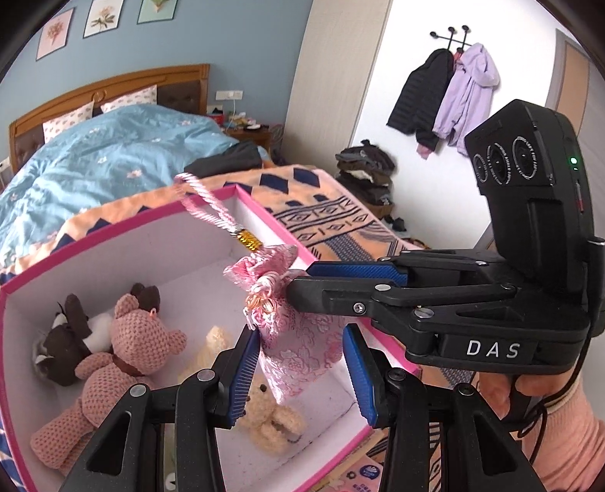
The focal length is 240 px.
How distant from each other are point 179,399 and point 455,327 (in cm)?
9.5

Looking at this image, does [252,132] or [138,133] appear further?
[252,132]

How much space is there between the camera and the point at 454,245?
1.226 metres

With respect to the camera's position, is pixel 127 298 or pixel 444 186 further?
pixel 444 186

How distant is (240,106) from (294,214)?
1919 mm

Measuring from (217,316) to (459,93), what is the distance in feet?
4.537

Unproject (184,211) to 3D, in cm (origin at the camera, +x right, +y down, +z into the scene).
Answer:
(-11.0, -3.4, 20.3)

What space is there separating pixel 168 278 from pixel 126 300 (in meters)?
0.090

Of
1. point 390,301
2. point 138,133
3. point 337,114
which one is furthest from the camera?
point 337,114

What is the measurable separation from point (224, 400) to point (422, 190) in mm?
1523

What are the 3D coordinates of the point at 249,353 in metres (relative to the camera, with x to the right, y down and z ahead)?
(-0.023, 0.046, 0.094)

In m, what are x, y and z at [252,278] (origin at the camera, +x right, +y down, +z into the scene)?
(-0.025, 0.016, 0.116)

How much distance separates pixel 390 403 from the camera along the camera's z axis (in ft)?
0.200

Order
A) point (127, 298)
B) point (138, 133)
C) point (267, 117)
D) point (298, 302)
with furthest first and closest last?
point (267, 117)
point (138, 133)
point (127, 298)
point (298, 302)

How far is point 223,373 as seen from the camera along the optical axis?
74 millimetres

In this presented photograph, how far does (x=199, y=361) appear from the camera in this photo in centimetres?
16.2

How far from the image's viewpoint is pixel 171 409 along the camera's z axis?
0.184ft

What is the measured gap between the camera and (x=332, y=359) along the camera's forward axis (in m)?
0.123

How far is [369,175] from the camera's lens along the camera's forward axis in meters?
1.392

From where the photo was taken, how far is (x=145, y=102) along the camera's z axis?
1126 millimetres

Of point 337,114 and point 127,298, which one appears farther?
point 337,114

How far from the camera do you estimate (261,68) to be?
1642mm

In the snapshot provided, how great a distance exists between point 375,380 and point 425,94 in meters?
1.463
